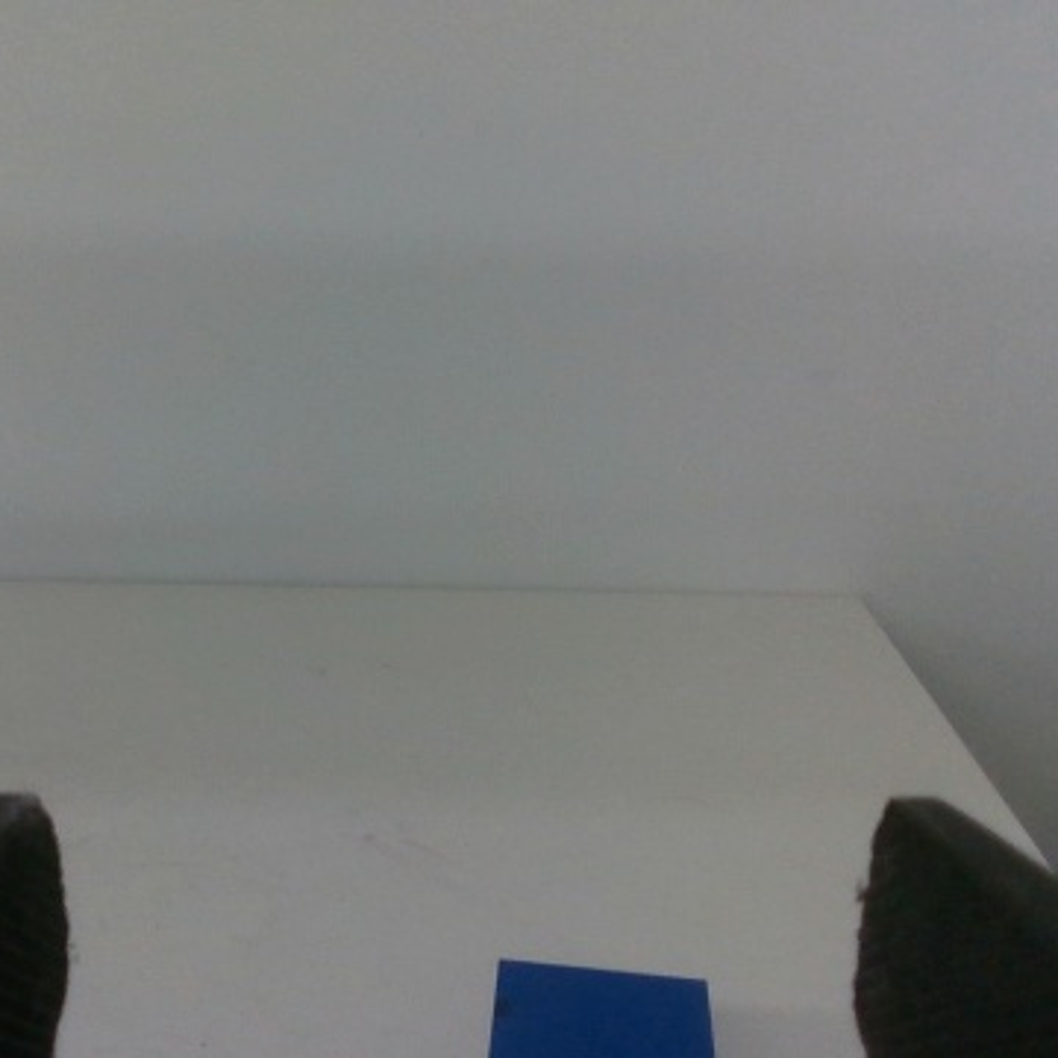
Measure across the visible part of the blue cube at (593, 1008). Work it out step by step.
Real size ≈ 5.2 cm
Edges: (495, 1008), (709, 1008)
Size in the image = 709 - 495 = 214 px
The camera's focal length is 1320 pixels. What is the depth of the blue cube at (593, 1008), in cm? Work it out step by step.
Depth = focal length × real size / size in the image = 1320 × 5.2 / 214 = 32.1 cm
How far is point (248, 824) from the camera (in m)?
0.47
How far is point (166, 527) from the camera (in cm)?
66.4
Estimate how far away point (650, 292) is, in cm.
61.1
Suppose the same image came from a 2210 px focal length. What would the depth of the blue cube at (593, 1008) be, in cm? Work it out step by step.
Depth = focal length × real size / size in the image = 2210 × 5.2 / 214 = 53.7 cm
